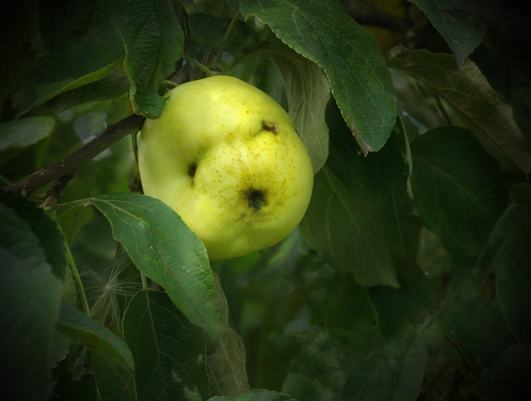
farther from camera: the yellow-green apple near 227,164 or the blurred background leaf near 456,188? Answer in a sentence. The blurred background leaf lies farther out.
Am I right that the yellow-green apple near 227,164 is wider than 16 centimetres? nope
Tell me the width of the blurred background leaf near 456,188 in the real world. (in centimetres) Tell me briefly. Around 4.4 centimetres across.
I need to know which is nearer the camera, the green leaf near 377,180 or the brown twig near 77,156. Answer in a sentence. The brown twig sits closer.
I'm wondering how far the brown twig near 77,156 is from the blurred background leaf near 456,188. (in centimetres) Answer in a sentence. I'd say 18.9 centimetres.
